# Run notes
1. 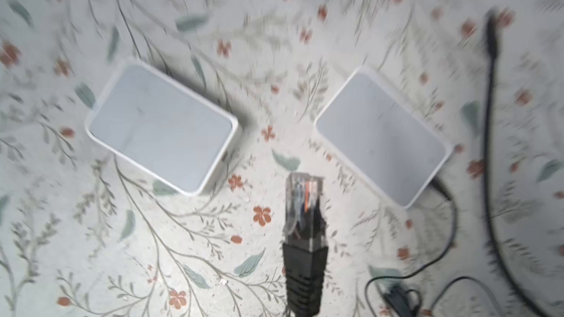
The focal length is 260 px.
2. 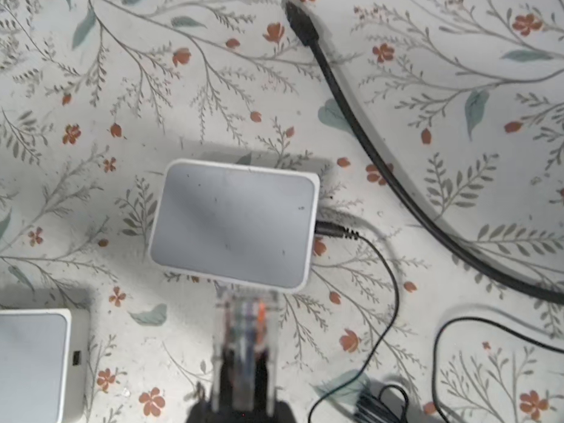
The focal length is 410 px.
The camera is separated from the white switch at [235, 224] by 0.257 meters.
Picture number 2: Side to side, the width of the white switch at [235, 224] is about 0.070 meters.
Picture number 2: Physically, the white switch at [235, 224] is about 0.104 meters in length.
